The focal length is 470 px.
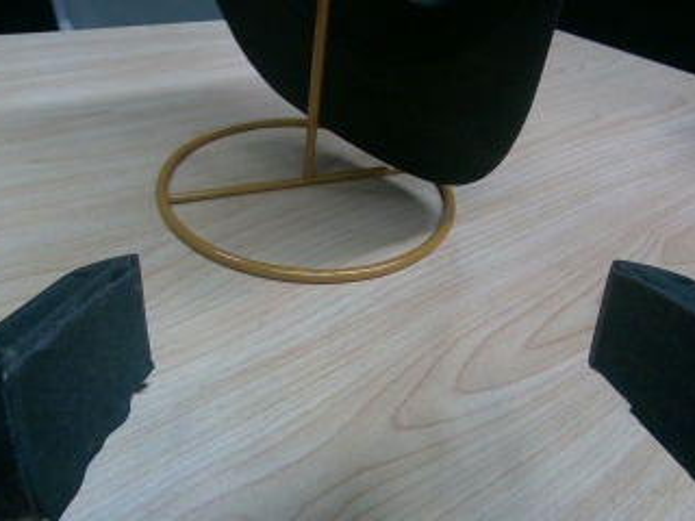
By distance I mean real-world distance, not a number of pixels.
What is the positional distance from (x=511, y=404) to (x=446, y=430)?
2.8 cm

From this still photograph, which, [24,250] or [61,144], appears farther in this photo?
[61,144]

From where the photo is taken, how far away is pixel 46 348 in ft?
0.197

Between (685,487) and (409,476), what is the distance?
0.285 feet

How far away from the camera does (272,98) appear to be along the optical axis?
1.170 ft

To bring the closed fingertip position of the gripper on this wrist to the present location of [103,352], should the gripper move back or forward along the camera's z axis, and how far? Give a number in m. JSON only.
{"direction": "back", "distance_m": 0.041}

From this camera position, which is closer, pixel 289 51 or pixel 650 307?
pixel 650 307

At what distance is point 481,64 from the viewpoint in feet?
0.558

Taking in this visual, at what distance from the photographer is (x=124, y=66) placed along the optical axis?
1.251 feet

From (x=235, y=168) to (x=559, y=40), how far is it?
499 millimetres

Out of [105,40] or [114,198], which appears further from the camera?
[105,40]

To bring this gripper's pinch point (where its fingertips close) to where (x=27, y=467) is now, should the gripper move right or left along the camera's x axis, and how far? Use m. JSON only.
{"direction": "left", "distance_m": 0.044}

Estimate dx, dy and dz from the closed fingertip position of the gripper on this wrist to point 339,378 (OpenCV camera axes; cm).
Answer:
(-0.7, 3.4, 5.2)

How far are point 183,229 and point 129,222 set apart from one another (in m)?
0.031

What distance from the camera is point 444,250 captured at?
0.758 ft

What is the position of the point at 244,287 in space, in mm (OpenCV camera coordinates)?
(-43, 11, 196)

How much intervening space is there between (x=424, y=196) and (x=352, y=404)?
143mm

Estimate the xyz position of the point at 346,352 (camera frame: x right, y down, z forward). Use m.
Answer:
(-0.001, 0.034, 0.176)

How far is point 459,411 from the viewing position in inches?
6.36

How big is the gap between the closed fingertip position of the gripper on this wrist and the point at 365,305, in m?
0.083

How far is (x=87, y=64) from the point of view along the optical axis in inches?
14.93

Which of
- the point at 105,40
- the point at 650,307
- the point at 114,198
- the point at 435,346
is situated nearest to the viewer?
the point at 650,307

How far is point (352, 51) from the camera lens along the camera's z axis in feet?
0.681

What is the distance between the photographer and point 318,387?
0.533ft

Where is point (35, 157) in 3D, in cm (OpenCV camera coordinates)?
(-17.8, -5.9, 26.0)

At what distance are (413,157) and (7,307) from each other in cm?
18.1

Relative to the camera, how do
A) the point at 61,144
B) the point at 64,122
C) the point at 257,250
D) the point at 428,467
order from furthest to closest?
the point at 64,122
the point at 61,144
the point at 257,250
the point at 428,467
